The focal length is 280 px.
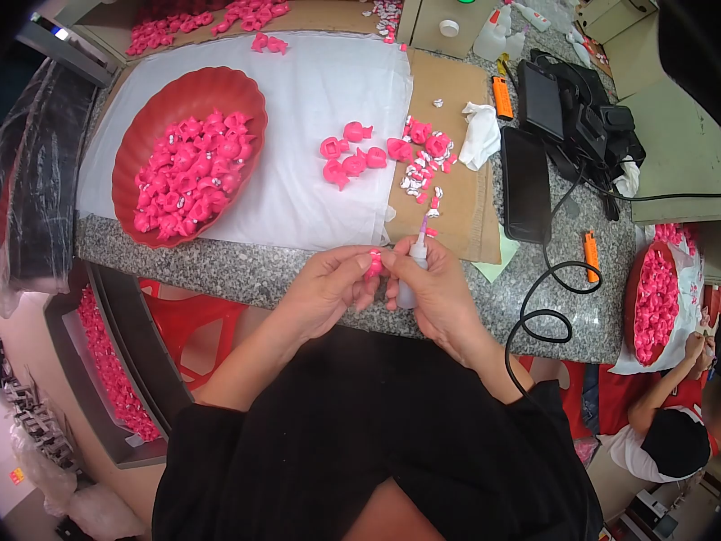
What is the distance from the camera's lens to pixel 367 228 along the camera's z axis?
303 millimetres

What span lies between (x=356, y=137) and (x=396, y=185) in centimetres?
7.4

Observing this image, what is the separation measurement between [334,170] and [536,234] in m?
0.276

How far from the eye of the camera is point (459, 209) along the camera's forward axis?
31.7 cm

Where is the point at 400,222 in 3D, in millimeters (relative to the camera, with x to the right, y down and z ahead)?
(46, -55, 315)

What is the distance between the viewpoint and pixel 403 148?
28.2cm

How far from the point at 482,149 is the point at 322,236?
0.228 metres

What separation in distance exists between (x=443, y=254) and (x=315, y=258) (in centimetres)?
12.7

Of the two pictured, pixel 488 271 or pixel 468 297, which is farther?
pixel 488 271

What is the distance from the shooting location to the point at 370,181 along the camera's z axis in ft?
1.001

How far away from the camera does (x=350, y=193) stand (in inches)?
12.07

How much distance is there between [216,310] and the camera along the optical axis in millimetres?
844

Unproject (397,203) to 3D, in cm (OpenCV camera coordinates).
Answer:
(4.2, -7.7, 31.2)

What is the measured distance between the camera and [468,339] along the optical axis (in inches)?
9.60

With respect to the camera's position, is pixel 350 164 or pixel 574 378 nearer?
pixel 350 164

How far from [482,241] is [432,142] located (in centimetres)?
13.6

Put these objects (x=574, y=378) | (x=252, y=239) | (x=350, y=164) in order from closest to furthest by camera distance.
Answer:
(x=350, y=164), (x=252, y=239), (x=574, y=378)

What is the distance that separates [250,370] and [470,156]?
363 mm

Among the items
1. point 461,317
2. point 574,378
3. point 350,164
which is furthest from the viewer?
point 574,378

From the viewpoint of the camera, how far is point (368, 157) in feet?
0.952

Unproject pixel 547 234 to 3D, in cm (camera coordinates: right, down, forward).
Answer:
(25.6, -5.5, 31.6)

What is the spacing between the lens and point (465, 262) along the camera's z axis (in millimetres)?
327
